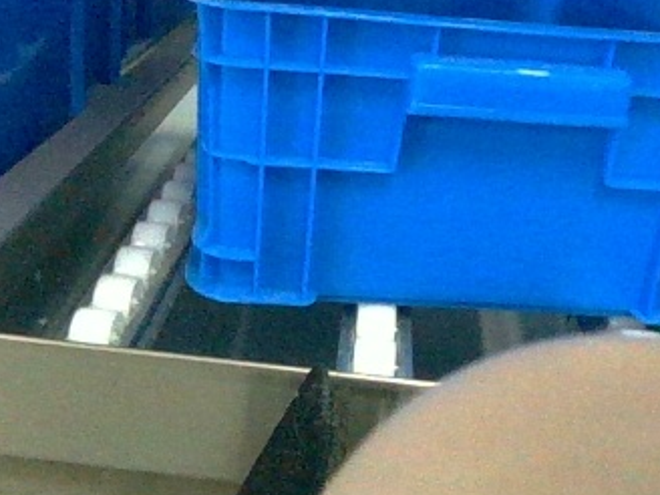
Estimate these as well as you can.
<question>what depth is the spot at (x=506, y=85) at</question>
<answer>37.7 centimeters</answer>
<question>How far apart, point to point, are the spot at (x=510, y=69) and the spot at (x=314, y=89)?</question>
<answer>9.3 centimeters</answer>
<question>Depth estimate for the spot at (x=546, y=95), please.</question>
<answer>37.9 centimeters</answer>
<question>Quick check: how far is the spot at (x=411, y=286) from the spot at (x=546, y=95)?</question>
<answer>12.8 centimeters</answer>
